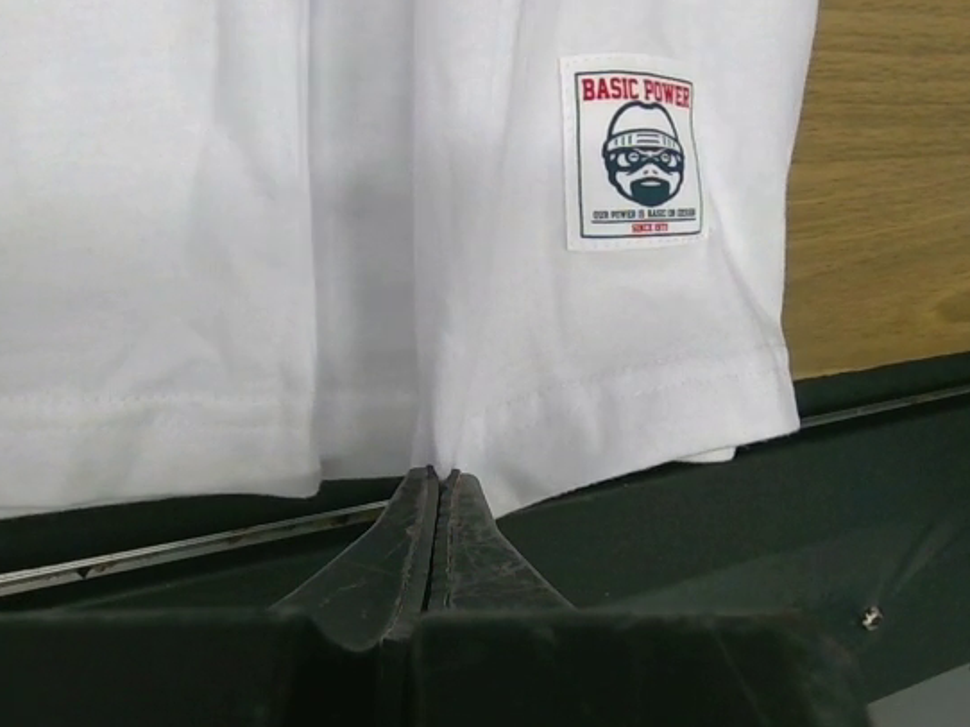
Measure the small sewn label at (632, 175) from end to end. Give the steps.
Physical size ≈ 4.3 cm
Opposite edges: (627, 55), (636, 247)
Size in the image = √((636 − 627)² + (247 − 55)²) = 192 px
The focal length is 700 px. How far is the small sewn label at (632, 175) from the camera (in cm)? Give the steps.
Depth = focal length × physical size ÷ size in the image = 700 × 4.3 ÷ 192 = 15.7 cm
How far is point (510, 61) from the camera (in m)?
0.14
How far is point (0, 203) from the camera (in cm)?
12.7
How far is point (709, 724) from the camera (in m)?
0.03
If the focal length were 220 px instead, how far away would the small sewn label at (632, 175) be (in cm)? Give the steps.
Depth = focal length × physical size ÷ size in the image = 220 × 4.3 ÷ 192 = 4.9 cm
